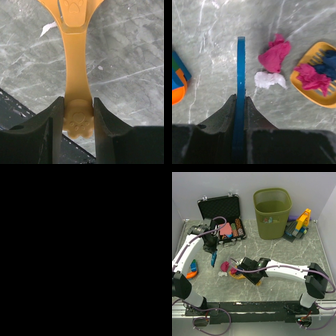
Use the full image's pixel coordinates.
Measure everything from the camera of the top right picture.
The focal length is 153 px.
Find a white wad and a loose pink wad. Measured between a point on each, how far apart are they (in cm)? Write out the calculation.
White wad: at (270, 80), depth ≈ 31.3 cm
Loose pink wad: at (274, 56), depth ≈ 26.8 cm
Difference in the image plane ≈ 4.2 cm
Depth difference = 31.3 - 26.8 = 4.5 cm
Straight-line distance = √(difference in the image plane² + depth difference²) = √(4.2² + 4.5²) = 6.2 cm
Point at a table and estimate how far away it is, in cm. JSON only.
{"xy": [204, 16], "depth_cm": 27.7}
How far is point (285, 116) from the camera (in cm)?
37.9
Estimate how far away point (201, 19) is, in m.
0.280
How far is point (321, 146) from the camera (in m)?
0.033
